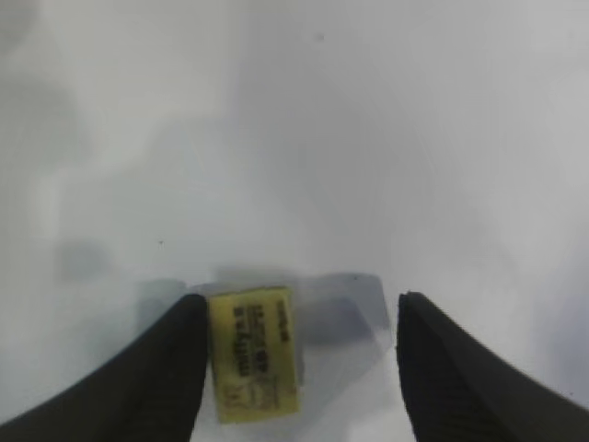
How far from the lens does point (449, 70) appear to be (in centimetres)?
13.7

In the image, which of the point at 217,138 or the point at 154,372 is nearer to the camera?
the point at 154,372

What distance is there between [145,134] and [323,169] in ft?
0.171

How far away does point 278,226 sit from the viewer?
131 mm

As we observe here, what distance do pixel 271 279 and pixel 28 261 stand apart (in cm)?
6.7

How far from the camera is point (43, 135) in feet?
0.420

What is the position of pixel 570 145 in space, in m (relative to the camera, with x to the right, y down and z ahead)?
(0.083, -0.018, 0.138)

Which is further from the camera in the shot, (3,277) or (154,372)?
(3,277)

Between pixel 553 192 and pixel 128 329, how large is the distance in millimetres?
130

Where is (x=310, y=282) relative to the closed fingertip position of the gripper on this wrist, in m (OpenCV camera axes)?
(0.002, -0.010, 0.010)

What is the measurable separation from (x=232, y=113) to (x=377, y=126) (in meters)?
0.043

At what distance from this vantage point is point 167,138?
130mm

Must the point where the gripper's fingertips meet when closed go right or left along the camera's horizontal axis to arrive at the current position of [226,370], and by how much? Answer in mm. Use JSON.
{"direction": "left", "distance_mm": 20}

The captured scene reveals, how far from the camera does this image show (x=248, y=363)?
0.382 ft

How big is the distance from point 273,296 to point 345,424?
44 millimetres

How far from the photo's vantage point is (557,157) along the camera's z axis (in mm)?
138

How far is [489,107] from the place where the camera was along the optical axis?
0.450ft

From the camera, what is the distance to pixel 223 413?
11.5 cm

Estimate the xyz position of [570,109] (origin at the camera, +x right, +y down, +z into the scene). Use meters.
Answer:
(0.083, -0.029, 0.139)

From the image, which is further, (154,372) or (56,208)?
(56,208)

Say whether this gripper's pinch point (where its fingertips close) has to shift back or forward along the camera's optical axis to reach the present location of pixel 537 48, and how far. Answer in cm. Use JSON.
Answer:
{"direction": "forward", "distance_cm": 1.9}

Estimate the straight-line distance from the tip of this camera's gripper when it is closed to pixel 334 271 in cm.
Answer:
1.9

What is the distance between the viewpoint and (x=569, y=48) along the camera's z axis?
0.140 meters

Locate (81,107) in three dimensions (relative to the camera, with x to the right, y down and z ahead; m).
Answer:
(-0.061, -0.028, 0.129)

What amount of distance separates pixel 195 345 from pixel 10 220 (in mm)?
66
